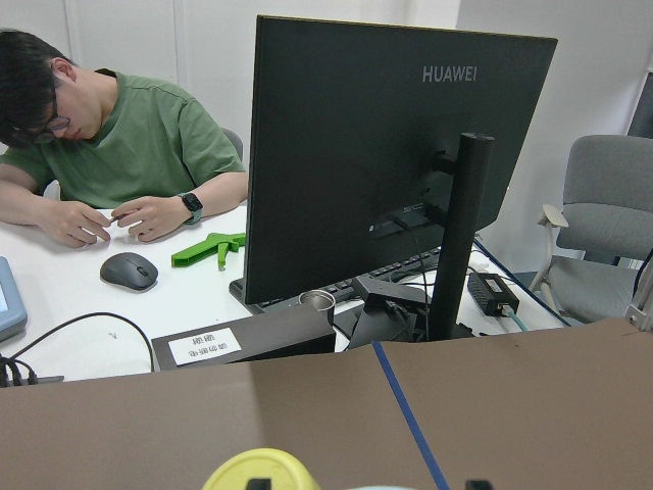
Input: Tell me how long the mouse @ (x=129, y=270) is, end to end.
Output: 94 mm
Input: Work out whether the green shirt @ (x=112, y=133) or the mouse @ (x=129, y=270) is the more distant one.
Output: the green shirt
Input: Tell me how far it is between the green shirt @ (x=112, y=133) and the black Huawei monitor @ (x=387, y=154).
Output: 841 mm
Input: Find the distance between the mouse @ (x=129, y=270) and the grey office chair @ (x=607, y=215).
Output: 1622 mm
